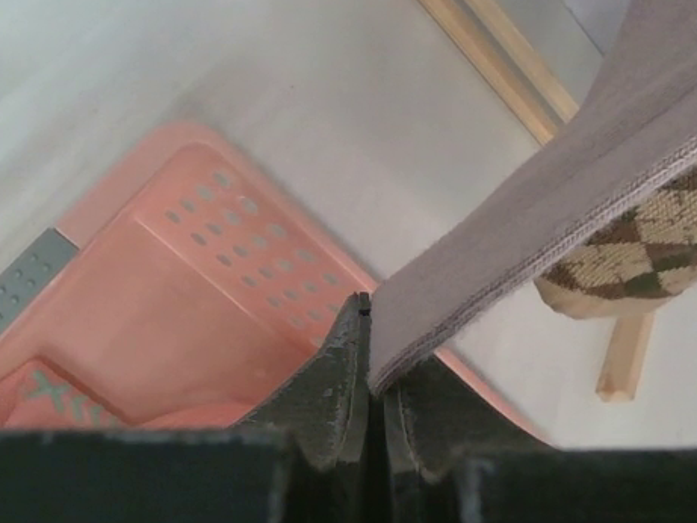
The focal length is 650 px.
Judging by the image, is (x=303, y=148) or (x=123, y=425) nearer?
(x=123, y=425)

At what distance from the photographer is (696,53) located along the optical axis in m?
0.097

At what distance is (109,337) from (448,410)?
232 mm

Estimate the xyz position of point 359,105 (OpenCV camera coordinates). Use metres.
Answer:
(0.007, -0.096, 0.398)

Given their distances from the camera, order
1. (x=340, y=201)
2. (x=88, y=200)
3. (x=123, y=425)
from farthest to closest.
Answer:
(x=340, y=201), (x=123, y=425), (x=88, y=200)

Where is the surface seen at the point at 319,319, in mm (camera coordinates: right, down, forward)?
(-13, 26, 302)

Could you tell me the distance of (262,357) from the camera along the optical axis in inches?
12.69

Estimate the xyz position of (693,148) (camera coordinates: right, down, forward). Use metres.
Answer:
(0.044, -0.014, 0.080)

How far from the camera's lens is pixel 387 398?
8.9 cm

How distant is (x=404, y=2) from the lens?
0.441 m

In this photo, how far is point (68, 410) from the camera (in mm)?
258

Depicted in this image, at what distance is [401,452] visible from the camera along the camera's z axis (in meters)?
0.067

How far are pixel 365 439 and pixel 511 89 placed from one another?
0.436 m

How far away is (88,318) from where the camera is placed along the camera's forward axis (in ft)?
0.924

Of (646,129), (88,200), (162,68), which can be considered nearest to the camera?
(646,129)

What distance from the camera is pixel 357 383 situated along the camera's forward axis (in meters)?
0.094

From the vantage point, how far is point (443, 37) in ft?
1.499

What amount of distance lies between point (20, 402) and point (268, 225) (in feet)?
0.369

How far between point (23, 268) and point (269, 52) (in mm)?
216

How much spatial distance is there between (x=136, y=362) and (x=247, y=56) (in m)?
0.175

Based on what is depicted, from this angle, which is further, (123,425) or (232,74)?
(232,74)

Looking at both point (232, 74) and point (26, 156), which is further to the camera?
point (232, 74)

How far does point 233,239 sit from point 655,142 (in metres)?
0.215
